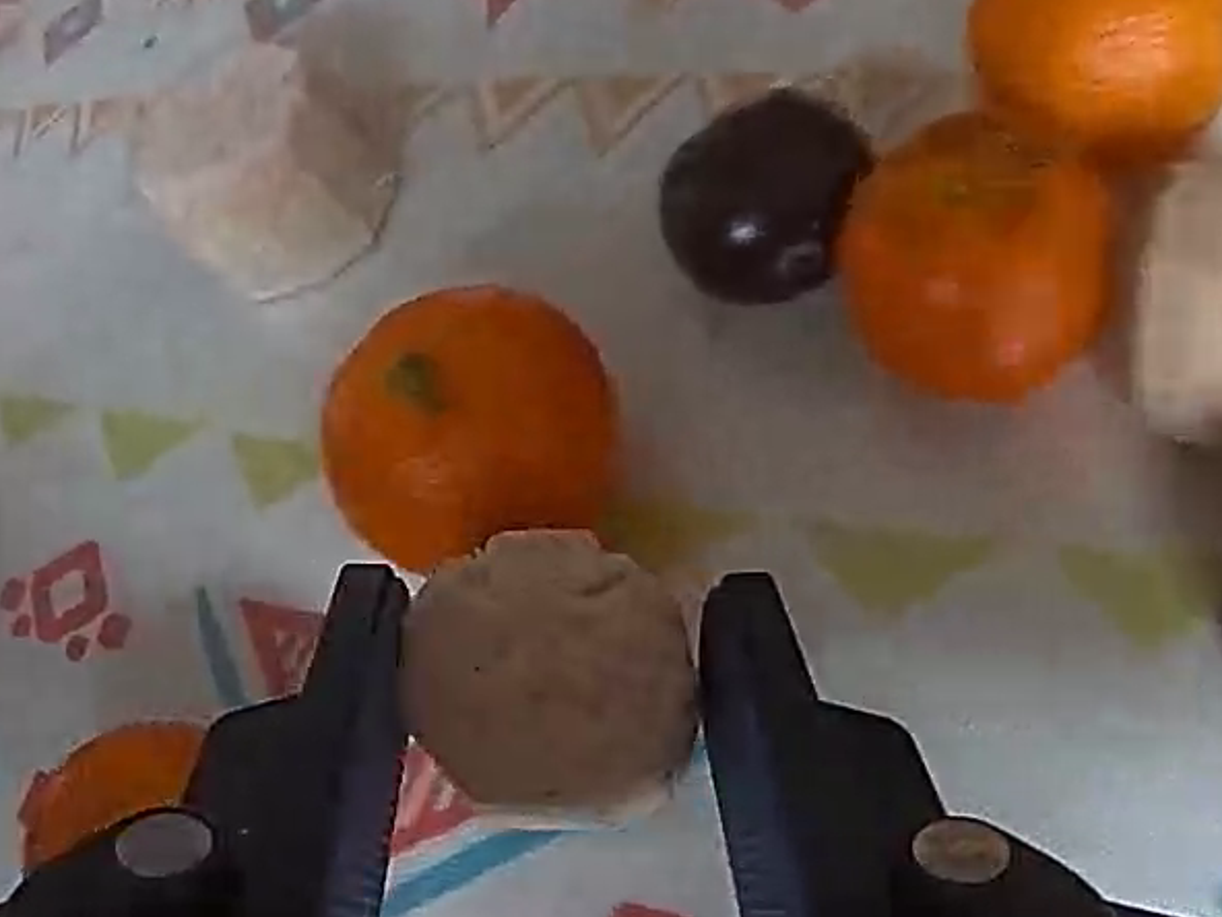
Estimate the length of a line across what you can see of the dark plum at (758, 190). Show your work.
Physical span ~ 2.9 cm
Endpoints: (719, 303), (795, 89)
Span in pixels = sqrt((795 - 719)**2 + (303 - 89)**2) = 227 px
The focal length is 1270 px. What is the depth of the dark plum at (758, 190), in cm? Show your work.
Distance = focal length * physical span / span in pixels = 1270 * 2.9 / 227 = 16.2 cm
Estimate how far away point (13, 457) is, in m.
0.21
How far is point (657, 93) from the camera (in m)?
0.20
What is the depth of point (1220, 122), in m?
0.15
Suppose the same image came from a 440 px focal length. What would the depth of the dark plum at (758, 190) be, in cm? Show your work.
Distance = focal length * physical span / span in pixels = 440 * 2.9 / 227 = 5.6 cm
